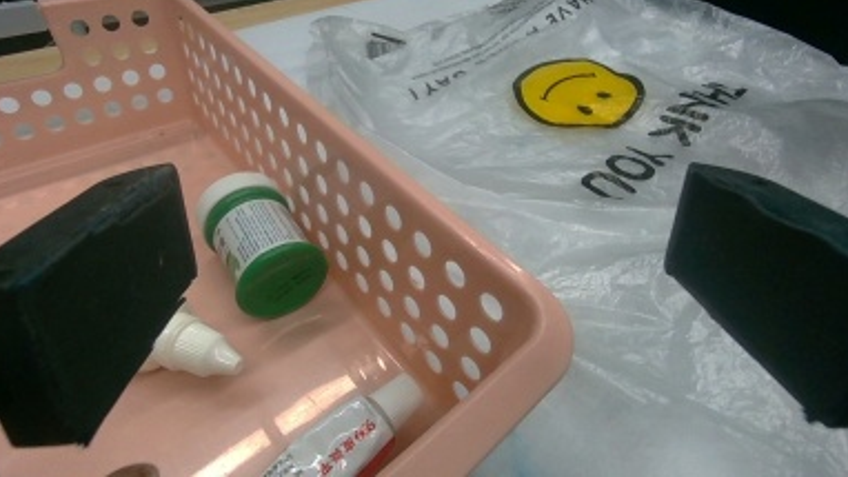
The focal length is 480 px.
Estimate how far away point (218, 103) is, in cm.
26.3
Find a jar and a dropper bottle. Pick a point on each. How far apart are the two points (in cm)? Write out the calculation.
Jar: pixel (260, 245), depth ≈ 19.0 cm
Dropper bottle: pixel (196, 347), depth ≈ 17.2 cm
Offset in the image plane ≈ 4.0 cm
Depth offset = 19.0 - 17.2 = 1.8 cm
Total distance = √(offset in the image plane² + depth offset²) = √(4.0² + 1.8²) = 4.4 cm
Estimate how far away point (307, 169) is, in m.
0.202
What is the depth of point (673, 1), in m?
0.452
